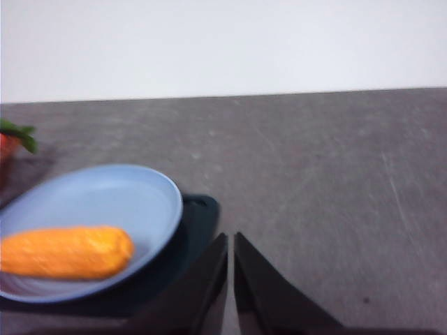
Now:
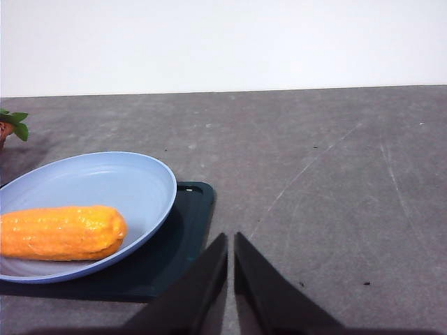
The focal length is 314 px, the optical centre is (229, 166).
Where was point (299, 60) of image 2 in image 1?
[302, 64]
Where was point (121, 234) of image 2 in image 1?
[128, 253]
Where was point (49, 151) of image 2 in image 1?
[57, 161]
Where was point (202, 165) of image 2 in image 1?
[206, 176]
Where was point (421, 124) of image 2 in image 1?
[423, 131]
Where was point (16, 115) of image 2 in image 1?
[24, 130]
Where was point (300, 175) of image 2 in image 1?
[302, 186]
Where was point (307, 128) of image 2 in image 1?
[310, 135]
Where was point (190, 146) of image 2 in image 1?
[194, 156]
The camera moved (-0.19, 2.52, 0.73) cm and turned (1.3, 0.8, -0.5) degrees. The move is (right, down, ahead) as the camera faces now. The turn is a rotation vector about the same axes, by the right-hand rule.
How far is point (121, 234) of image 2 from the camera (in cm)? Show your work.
Same point in image 1: (128, 253)
Lens distortion: small
With the camera's turn undone = (128, 253) rotated by (-1.3, -0.8, 0.5) degrees = (122, 260)
Parallax in y = 260 - 234 = 26 px
Pixels from centre = 260 - 166 = 94 px
Depth = (focal length × move down - pixels from centre × move ahead) / parallax = (314 × 2.52 - 94 × 0.73) / 26 = (791.28 - 68.62) / 26 = 722.66 / 26 = 27.8 cm
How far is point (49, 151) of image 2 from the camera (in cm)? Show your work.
Same point in image 1: (57, 161)
Lens distortion: small
With the camera's turn undone = (57, 161) rotated by (-1.3, -0.8, 0.5) degrees = (51, 167)
Parallax in y = 167 - 151 = 16 px
Pixels from centre = 167 - 166 = 1 px
Depth = (focal length × move down - pixels from centre × move ahead) / parallax = (314 × 2.52 - 1 × 0.73) / 16 = (791.28 - 0.73) / 16 = 790.55 / 16 = 49.4 cm
